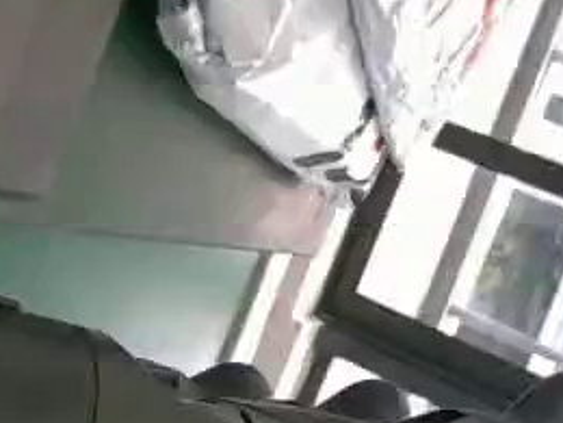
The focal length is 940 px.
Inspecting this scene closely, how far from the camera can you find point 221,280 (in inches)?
25.37

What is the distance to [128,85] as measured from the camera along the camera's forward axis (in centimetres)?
45.0

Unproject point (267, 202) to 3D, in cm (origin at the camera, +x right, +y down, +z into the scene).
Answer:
(-0.8, -0.6, 64.7)

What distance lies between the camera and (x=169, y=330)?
1.980 feet

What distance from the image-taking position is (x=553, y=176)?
2.493 metres

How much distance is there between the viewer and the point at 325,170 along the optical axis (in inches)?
24.13

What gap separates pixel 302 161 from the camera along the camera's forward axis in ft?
1.953

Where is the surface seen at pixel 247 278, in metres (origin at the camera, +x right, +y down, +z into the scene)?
(-0.022, 0.048, 0.684)

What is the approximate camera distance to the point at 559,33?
264.6 centimetres

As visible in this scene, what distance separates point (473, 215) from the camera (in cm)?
248.8

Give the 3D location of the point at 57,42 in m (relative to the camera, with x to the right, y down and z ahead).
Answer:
(-0.088, -0.068, 0.382)

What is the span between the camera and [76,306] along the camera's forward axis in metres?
0.494

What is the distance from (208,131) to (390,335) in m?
1.842
